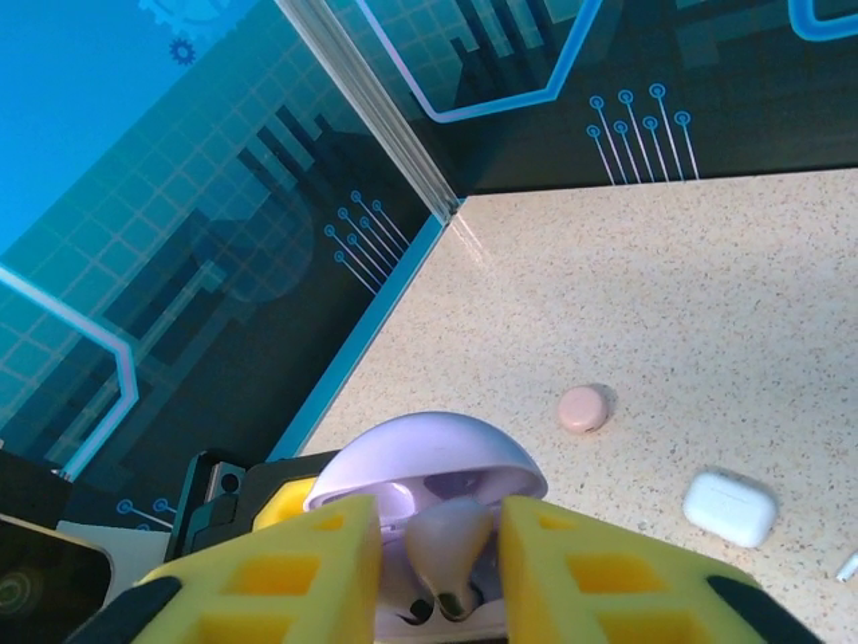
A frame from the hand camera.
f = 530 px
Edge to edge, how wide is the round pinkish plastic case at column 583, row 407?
4.7 cm
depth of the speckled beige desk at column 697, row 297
53.8 cm
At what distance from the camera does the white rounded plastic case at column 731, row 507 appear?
38.9 cm
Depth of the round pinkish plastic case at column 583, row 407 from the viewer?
51.0 cm
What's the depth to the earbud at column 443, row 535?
8.9 cm
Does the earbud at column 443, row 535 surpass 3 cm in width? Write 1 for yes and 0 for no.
0
